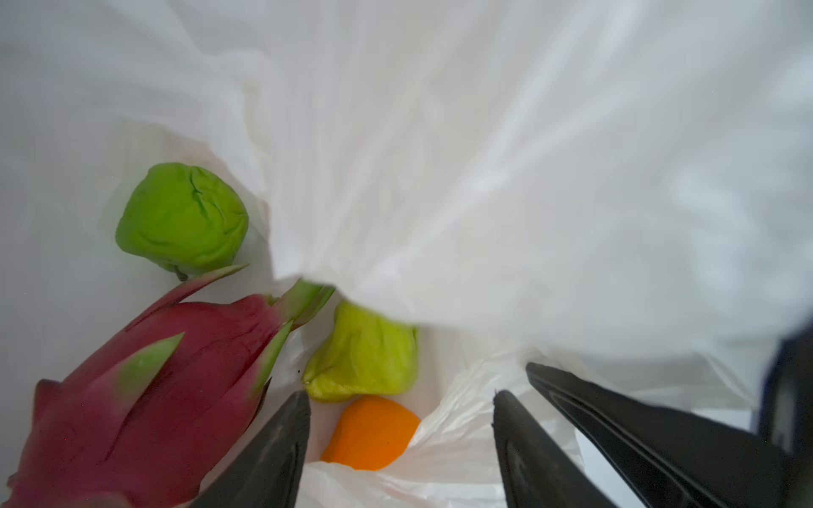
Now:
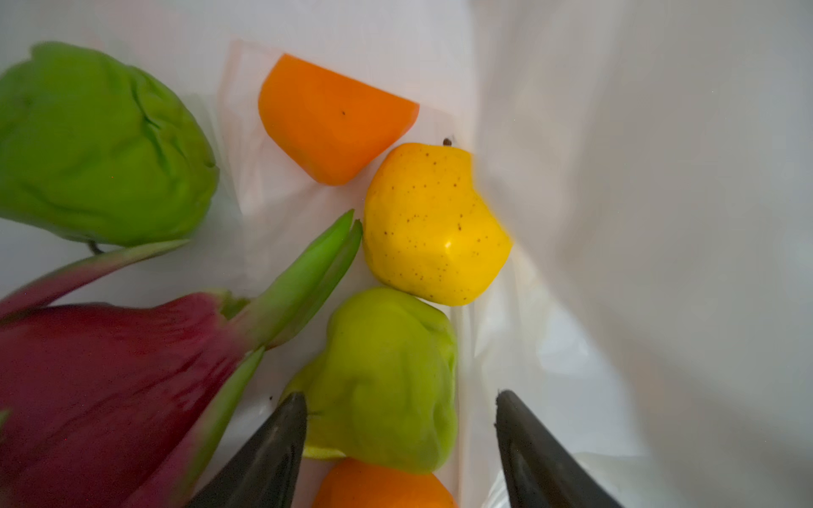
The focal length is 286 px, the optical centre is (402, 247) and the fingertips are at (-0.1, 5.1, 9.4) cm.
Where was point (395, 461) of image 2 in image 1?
[380, 381]
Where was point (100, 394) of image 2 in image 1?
[211, 339]
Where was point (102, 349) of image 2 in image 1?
[210, 319]
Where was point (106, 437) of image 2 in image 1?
[217, 359]
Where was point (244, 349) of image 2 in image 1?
[281, 321]
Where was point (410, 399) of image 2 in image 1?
[384, 342]
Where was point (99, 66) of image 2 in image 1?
[175, 168]
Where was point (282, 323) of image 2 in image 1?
[303, 308]
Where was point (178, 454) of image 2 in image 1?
[250, 373]
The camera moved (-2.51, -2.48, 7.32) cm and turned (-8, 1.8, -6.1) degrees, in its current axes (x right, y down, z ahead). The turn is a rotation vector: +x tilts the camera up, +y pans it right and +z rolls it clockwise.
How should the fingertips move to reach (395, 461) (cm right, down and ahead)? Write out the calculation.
In image 1: (380, 381)
Lens distortion: small
Corrected for the turn = (380, 381) rotated by (8, -1.8, 6.1) degrees = (361, 332)
Disparity in y = 332 - 461 = -129 px
Pixels from centre = 332 - 247 = 85 px
Depth = (focal length * move down - pixels from centre * move ahead) / disparity = (286 * (-2.48) - 85 * 7.32) / (-129) = (-709.28 - 622.2) / (-129) = -1331.48 / (-129) = 10.3 cm
Right of the camera ~ -0.3 cm
Down from the camera ~ 7.3 cm
Offset = (right, down, depth) - fingertips = (-0.3, 7.3, 10.3) - (-0.1, 5.1, 9.4) = (-0.2, 2.2, 0.9) cm
Would closing now pinch that exact spot? no
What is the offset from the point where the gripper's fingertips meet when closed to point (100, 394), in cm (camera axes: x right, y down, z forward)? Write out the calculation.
In image 1: (211, 339)
Lens distortion: small
Corrected for the turn = (211, 339) rotated by (8, -1.8, 6.1) degrees = (197, 277)
Disparity in y = 277 - 394 = -117 px
Pixels from centre = 277 - 247 = 30 px
Depth = (focal length * move down - pixels from centre * move ahead) / disparity = (286 * (-2.48) - 30 * 7.32) / (-117) = (-709.28 - 219.6) / (-117) = -928.88 / (-117) = 7.9 cm
Right of the camera ~ -8.4 cm
Down from the camera ~ 3.9 cm
Offset = (right, down, depth) - fingertips = (-8.4, 3.9, 7.9) - (-0.1, 5.1, 9.4) = (-8.3, -1.2, -1.5) cm
Would closing now pinch that exact spot? no
